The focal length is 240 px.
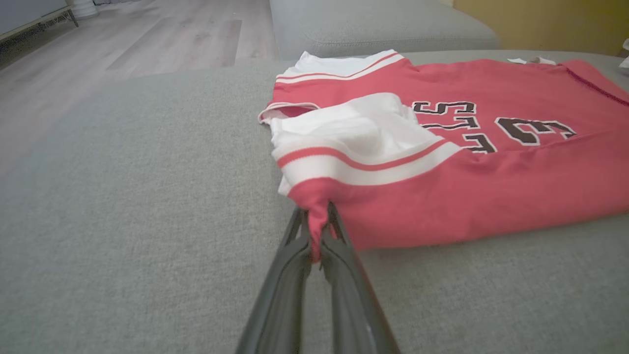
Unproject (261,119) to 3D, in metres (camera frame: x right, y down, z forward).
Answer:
(-0.052, -0.067, 0.234)

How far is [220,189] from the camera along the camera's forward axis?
17.8 centimetres

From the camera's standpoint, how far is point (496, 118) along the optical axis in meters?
0.22

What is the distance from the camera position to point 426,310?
0.13m

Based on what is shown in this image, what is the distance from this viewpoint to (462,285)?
13.5cm

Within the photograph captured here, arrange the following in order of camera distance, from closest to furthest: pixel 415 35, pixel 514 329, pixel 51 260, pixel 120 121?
pixel 514 329
pixel 51 260
pixel 120 121
pixel 415 35

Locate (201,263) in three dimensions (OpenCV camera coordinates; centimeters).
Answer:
(-6.8, 4.5, 14.3)

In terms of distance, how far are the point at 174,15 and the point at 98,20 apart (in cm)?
73.5

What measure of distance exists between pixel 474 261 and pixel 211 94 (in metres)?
0.30

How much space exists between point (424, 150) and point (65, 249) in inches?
9.91

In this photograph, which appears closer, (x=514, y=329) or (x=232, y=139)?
(x=514, y=329)

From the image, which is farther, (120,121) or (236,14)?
(236,14)

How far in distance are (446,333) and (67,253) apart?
0.23 metres

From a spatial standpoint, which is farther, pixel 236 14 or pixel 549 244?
pixel 236 14

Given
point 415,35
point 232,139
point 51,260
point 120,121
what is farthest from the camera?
point 415,35

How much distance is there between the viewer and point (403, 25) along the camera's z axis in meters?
0.58

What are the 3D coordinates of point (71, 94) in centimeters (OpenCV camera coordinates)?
(-117.0, -45.2, 110.2)

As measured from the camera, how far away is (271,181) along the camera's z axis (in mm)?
182

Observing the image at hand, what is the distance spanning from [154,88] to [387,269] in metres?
0.35

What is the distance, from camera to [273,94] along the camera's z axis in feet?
0.85

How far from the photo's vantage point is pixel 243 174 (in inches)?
7.34

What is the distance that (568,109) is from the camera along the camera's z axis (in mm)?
236

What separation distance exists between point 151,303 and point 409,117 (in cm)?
23.0
